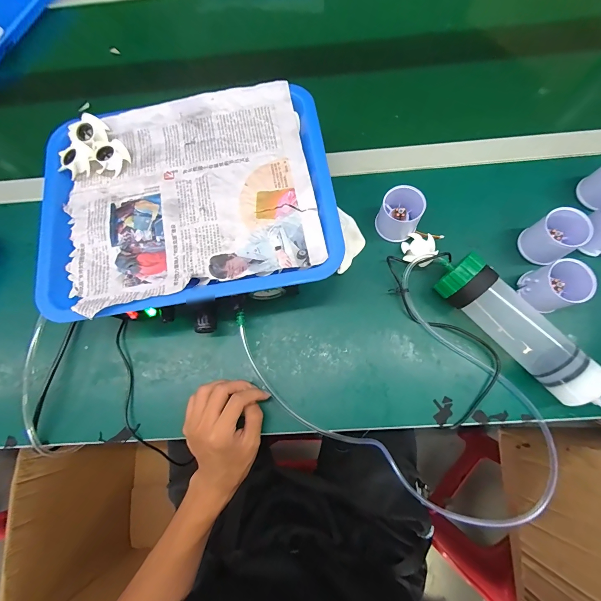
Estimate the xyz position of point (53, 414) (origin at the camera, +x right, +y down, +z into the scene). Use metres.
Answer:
(-0.311, 0.143, 0.384)

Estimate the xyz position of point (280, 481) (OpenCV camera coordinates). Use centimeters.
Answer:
(-3.3, 30.1, 50.8)

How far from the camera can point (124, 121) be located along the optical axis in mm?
388

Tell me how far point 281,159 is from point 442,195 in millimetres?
238

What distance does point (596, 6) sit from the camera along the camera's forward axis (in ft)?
1.936

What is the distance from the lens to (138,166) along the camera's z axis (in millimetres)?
375

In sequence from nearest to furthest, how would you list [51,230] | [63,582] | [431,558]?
[51,230] → [63,582] → [431,558]

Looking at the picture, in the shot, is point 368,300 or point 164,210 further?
point 368,300

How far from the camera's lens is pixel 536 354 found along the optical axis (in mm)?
362

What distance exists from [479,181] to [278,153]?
0.293 metres

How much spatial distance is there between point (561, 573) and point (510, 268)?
0.390 metres

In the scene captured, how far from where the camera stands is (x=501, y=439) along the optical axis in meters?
0.590

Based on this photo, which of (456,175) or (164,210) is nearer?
(164,210)

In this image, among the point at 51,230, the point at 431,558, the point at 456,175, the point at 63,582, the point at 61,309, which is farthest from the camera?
the point at 431,558

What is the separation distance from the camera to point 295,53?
0.497 meters

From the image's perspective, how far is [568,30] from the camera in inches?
24.69

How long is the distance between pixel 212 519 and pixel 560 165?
645 mm

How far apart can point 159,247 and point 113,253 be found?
50 mm

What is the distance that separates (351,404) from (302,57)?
21.61 inches

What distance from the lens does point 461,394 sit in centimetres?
36.7

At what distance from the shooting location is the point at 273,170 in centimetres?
36.2

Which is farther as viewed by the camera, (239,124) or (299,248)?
(239,124)

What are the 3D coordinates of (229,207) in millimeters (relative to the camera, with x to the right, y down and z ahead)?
(-82, -108, 354)
